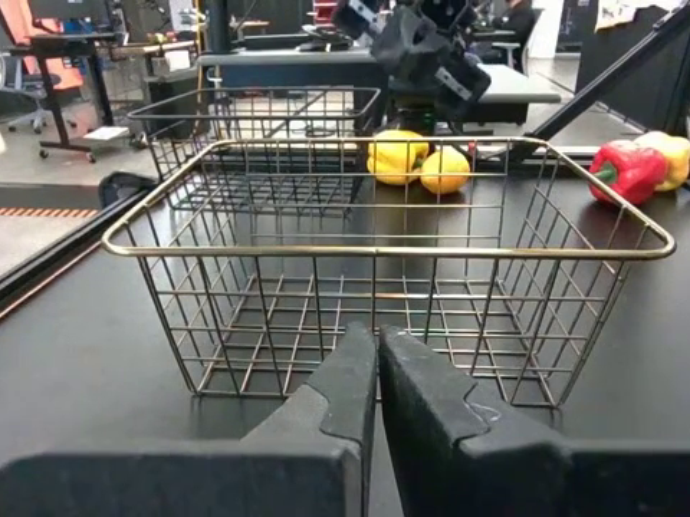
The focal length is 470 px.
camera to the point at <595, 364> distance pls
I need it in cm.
Around 32.9 centimeters.
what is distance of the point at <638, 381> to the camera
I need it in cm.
Roughly 31.6 centimeters.
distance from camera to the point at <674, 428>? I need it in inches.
It's 11.1 inches away.
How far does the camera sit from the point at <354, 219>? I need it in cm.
Approximately 55.5 centimeters.
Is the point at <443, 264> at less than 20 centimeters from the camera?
no
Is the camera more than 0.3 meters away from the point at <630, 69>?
yes
